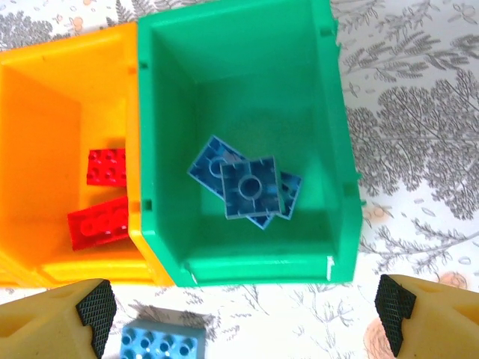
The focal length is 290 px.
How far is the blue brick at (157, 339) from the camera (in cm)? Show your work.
Real size ≈ 6.4 cm
Opposite edges: (121, 339), (204, 339)
Apparent size = 204 - 121 = 83 px
Distance = focal length · real size / apparent size = 290 · 6.4 / 83 = 22.4 cm
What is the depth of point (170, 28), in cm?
18.9
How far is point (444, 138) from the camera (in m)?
0.211
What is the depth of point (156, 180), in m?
0.172
